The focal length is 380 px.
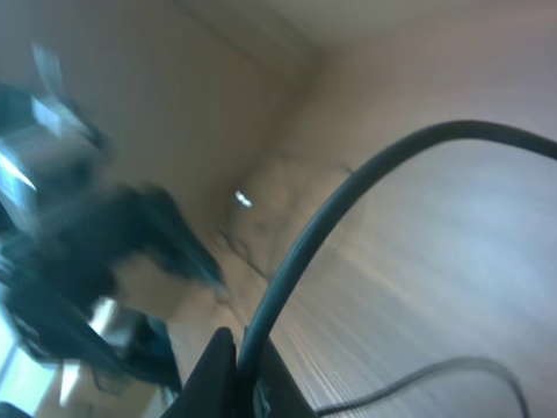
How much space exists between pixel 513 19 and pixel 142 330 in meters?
2.250

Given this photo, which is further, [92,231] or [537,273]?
[537,273]

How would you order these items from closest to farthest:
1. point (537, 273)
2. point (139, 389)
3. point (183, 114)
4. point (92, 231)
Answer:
point (92, 231)
point (537, 273)
point (183, 114)
point (139, 389)

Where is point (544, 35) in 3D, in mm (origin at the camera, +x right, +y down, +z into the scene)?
(286, -187, 431)

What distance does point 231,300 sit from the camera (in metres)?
0.735

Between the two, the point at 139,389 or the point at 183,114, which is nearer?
the point at 183,114

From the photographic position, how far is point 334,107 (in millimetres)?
717

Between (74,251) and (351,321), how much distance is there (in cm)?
35.3

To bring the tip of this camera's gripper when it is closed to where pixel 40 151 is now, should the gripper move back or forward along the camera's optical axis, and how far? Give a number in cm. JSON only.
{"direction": "forward", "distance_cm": 8.5}

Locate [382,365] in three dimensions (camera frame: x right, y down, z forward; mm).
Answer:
(112, 170, 421)

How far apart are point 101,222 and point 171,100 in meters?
0.646

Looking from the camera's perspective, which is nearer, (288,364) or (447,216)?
(447,216)

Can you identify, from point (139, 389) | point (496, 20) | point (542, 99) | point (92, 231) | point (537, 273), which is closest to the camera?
point (92, 231)

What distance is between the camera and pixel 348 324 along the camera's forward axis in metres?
0.480

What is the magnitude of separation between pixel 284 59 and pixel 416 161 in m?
0.505

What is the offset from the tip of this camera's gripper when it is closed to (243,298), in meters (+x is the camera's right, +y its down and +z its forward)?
(-0.059, 0.134, 0.610)

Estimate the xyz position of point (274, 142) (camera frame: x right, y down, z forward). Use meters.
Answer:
(-0.012, -0.153, 0.866)

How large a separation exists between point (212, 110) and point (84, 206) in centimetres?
67.0

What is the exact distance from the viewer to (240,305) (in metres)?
0.699

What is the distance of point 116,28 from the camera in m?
0.738

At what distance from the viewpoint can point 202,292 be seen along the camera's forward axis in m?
0.859

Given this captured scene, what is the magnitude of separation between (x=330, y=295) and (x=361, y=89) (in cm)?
36.3

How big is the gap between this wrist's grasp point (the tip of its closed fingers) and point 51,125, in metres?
0.165

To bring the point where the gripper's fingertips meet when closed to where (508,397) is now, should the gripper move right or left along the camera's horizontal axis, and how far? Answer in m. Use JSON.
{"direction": "right", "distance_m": 0.194}

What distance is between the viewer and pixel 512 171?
397 mm

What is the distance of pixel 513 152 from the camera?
40.4cm

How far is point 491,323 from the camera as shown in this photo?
0.353m
